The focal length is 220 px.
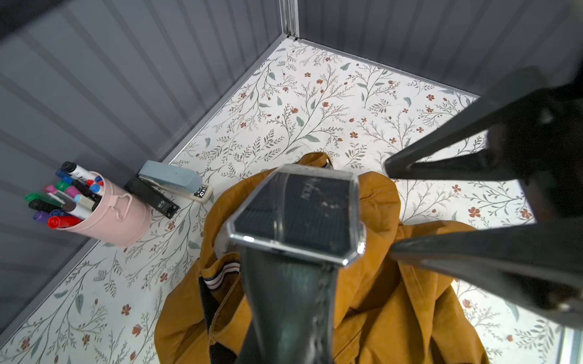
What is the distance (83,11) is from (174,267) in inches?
15.24

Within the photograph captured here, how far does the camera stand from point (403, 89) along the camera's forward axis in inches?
20.70

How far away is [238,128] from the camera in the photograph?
0.518 m

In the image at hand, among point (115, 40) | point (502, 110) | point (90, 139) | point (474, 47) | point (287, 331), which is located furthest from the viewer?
point (474, 47)

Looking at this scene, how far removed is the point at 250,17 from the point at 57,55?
15.83 inches

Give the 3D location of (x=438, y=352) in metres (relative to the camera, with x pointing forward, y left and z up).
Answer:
(0.275, -0.185, -0.201)

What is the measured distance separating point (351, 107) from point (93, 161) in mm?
531

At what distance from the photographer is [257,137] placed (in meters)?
0.501

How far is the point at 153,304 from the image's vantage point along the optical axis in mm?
361

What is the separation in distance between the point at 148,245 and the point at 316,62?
0.571 metres

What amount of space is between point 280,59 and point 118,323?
0.658 metres

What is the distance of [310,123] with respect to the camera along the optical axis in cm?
50.5

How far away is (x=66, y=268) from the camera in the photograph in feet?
1.316

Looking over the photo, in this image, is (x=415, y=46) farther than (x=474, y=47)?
Yes

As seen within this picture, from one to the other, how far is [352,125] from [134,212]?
46.7 cm

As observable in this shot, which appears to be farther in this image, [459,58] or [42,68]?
[459,58]

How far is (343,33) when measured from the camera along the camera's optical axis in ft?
2.006

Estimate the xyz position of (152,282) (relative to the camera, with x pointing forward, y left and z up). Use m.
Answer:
(0.377, 0.249, -0.169)

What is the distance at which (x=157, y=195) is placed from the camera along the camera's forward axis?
41.1cm

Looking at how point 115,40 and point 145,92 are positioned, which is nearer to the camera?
point 115,40

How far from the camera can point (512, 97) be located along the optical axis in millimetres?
101

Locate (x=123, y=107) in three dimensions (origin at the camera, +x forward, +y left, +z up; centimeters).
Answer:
(38.8, 30.6, 12.7)

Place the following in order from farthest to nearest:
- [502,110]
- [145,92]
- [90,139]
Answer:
[145,92] → [90,139] → [502,110]
